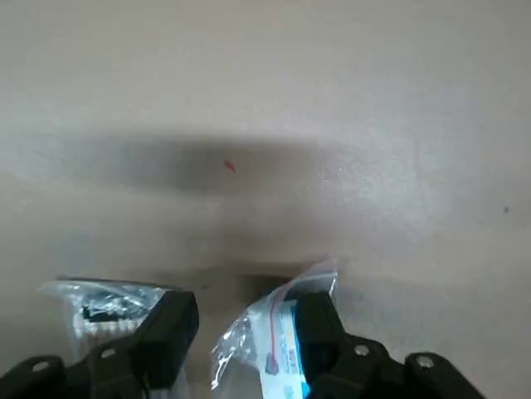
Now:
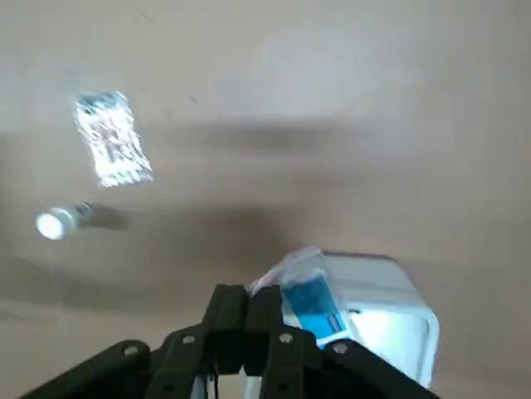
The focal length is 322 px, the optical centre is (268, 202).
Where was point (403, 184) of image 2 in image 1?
out of view
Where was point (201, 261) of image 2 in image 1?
out of view
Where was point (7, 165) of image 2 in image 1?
out of view
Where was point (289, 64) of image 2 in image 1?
[477, 267]
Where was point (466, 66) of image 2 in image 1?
out of view
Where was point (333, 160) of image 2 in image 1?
out of view
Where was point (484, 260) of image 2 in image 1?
out of view
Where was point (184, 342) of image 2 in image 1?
on the gripper
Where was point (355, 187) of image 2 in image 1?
out of view
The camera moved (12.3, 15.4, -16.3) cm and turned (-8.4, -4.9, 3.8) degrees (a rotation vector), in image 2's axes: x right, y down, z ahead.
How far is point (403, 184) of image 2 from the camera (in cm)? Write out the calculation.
Same point in image 1: out of view, so can't triangulate
Estimated depth ~ 37.0 cm
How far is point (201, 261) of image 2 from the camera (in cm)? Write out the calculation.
Same point in image 1: out of view, so can't triangulate
Estimated depth ~ 42.5 cm
